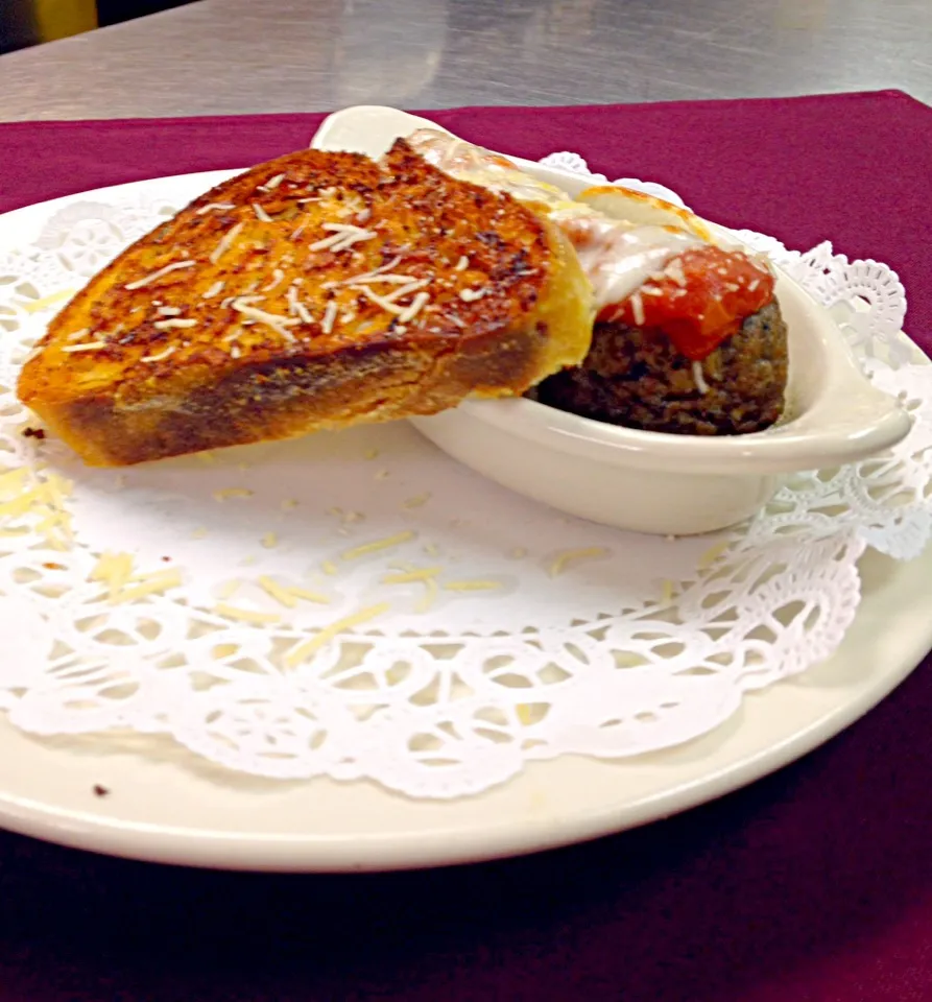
I need the length of the toasted bread slice at (310, 312). Use cm. Round it. Just the number.
Answer: 13
